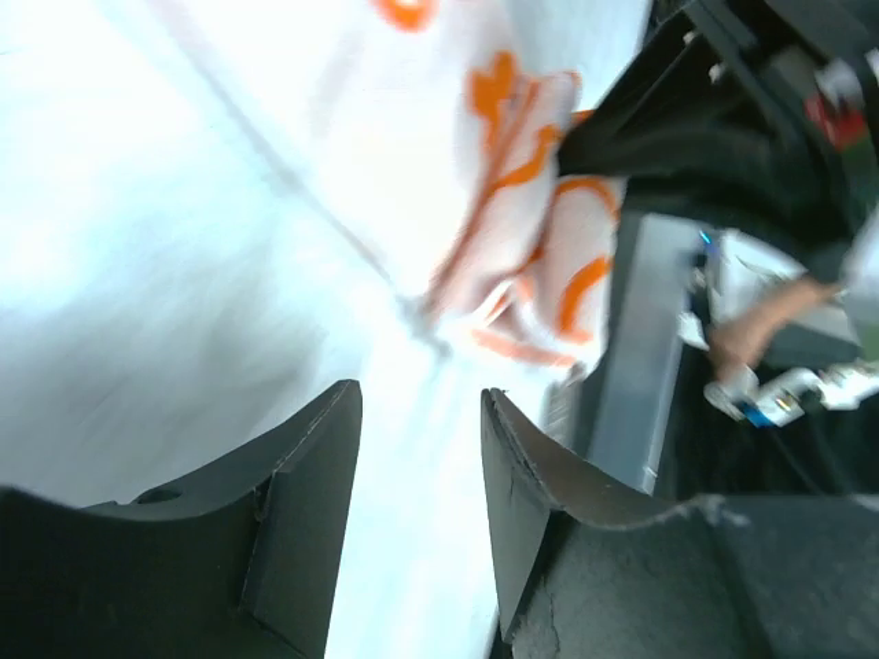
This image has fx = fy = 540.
Where does the towel seen at x=529, y=207 sit, left or right, with respect to the gripper?
Answer:
right
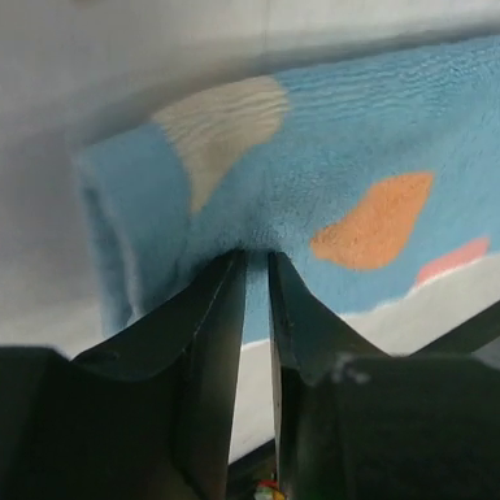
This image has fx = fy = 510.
Where does the light blue towel seen at x=378, y=151 sit, left or right, with respect to the gripper?
Answer:
right
